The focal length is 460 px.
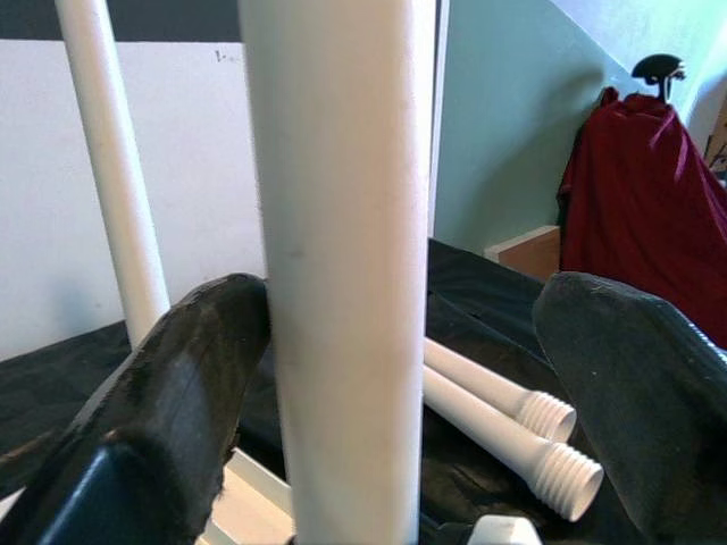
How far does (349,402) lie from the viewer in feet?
0.281

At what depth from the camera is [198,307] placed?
7.3cm

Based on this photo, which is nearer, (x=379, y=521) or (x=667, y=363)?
(x=667, y=363)

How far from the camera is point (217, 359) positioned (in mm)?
70

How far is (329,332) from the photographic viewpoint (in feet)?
0.272

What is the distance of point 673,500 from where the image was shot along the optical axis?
6.2cm

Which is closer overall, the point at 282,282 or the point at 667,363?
the point at 667,363

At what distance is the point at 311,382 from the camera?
0.288 feet

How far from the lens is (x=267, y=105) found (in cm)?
7.6

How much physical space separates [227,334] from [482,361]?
1.637 feet

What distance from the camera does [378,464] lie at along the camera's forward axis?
0.293 ft

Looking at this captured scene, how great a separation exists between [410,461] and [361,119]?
6.7 cm

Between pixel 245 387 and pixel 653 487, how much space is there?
66 millimetres

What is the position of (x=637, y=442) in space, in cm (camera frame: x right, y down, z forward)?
(4.0, 2.5, 6.9)

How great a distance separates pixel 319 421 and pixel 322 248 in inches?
1.39

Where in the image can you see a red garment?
(636, 192)

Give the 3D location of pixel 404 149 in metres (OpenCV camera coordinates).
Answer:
(0.006, -0.020, 0.076)
